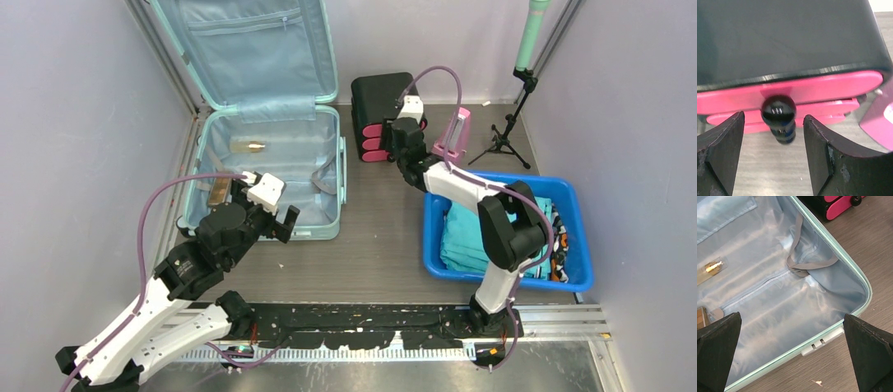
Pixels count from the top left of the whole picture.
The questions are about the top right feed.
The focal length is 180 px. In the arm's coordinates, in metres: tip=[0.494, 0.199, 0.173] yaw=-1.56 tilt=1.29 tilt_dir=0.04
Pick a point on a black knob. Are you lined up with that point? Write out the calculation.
Black knob: pixel (777, 109)
Spot straight below the gripper: (772, 118)
Gap right in the image ≈ 0.005 m
Gap up in the image ≈ 0.005 m
Image right, in the arm's axes = (cos(yaw), sin(yaw)) = (cos(-1.56), sin(-1.56)) = (0.011, -1.000)
Image up, in the arm's axes = (-sin(yaw), cos(yaw)) = (1.000, 0.011)
Move = gap right · image right + gap up · image up = 0.005 · (0.011, -1.000) + 0.005 · (1.000, 0.011) = (0.005, -0.005) m
New position = tip + move = (0.494, 0.199) + (0.005, -0.005) = (0.499, 0.194) m
Length of the move = √(0.005² + (-0.005)²) = 0.007 m
Lined up (within 0.02 m)? 0.007 < 0.02, so yes
